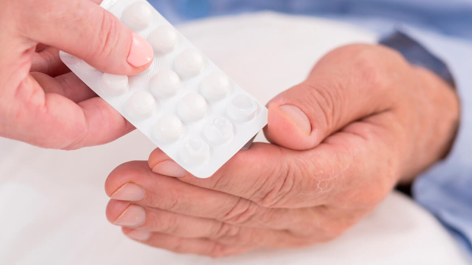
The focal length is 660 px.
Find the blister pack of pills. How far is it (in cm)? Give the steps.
Position in the image: (176, 94)
Edge pixels: (101, 5), (237, 151)
Span in the image = sqrt((237 - 101)^2 + (151 - 5)^2) = 200 px
Real span ≈ 8.0 cm
Depth = focal length * real span / span in the image = 660 * 8.0 / 200 = 26.4 cm
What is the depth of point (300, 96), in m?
0.282
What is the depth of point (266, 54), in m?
0.375
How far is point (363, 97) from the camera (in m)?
0.313
